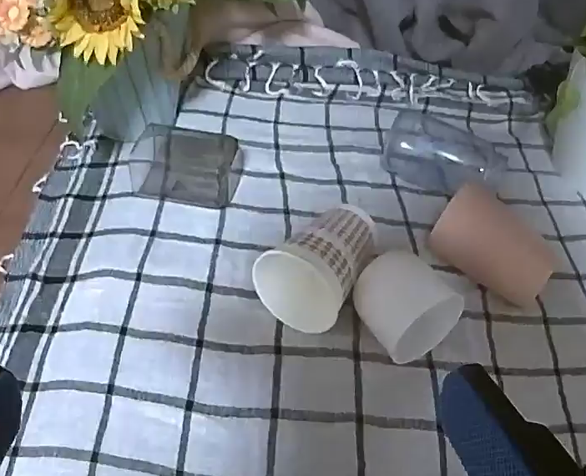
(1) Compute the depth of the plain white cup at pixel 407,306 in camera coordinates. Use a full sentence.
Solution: The camera's distance to the plain white cup at pixel 407,306 comes out to 34.3 centimeters.
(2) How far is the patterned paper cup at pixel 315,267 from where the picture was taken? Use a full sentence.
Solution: The patterned paper cup at pixel 315,267 lies at roughly 34.8 centimeters from the camera.
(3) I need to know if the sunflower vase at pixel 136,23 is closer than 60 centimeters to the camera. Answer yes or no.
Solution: yes
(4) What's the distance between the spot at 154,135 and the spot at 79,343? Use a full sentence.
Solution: The vector from the spot at 154,135 to the spot at 79,343 has a length of 22.2 centimeters.
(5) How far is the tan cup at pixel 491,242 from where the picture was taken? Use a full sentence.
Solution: The tan cup at pixel 491,242 sits 40.0 centimeters from the camera.
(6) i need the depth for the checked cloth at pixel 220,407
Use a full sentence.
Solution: From the look of it, the checked cloth at pixel 220,407 is 34.1 centimeters from the camera.
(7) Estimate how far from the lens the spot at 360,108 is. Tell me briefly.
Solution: The depth of the spot at 360,108 is 62.2 centimeters.
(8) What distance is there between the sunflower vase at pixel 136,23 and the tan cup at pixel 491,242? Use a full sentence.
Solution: The sunflower vase at pixel 136,23 and the tan cup at pixel 491,242 sit about 33.5 centimeters from each other.
